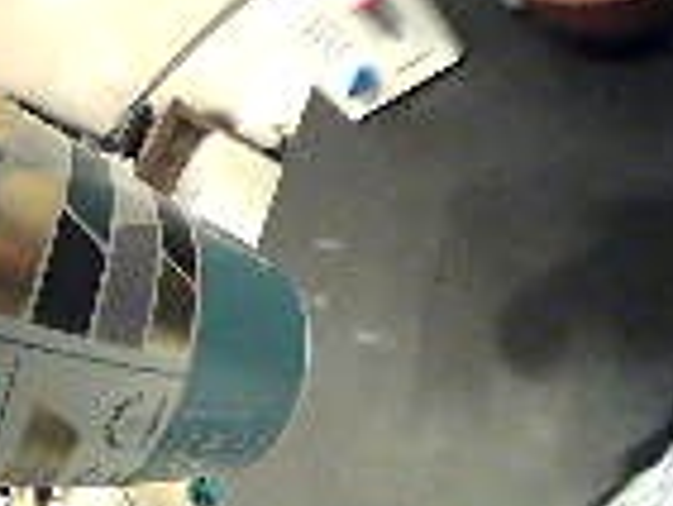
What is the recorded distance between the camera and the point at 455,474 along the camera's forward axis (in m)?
0.237

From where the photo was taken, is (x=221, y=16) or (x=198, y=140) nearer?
(x=221, y=16)

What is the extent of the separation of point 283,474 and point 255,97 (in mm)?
1057

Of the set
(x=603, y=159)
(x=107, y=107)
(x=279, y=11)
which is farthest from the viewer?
(x=107, y=107)

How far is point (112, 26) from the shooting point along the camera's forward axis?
0.814 m

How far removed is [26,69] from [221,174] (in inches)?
44.46

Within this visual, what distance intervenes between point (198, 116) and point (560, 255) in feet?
3.650

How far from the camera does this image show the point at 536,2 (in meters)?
0.235

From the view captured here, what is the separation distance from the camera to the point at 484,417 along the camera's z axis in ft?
0.799

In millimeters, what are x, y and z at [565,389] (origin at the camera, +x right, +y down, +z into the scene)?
(160, 91, 216)

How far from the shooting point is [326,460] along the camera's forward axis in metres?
0.311

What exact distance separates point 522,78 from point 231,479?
0.553m

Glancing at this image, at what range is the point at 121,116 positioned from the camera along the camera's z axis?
53.80 inches

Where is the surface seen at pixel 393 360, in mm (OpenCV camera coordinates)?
(53, 95, 312)

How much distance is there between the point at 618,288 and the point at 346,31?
339 millimetres

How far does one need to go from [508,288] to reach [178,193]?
3.323ft

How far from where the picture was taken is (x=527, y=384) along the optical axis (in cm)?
23.4

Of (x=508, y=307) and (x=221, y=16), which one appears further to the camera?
(x=221, y=16)

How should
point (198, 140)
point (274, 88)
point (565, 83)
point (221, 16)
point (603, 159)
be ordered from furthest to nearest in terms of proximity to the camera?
point (198, 140), point (274, 88), point (221, 16), point (565, 83), point (603, 159)

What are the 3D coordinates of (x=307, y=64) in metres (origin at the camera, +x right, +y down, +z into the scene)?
(-0.029, -0.218, 0.386)

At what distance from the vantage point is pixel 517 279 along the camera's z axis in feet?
0.880

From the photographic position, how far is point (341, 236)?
1.353 feet

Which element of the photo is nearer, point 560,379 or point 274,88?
point 560,379
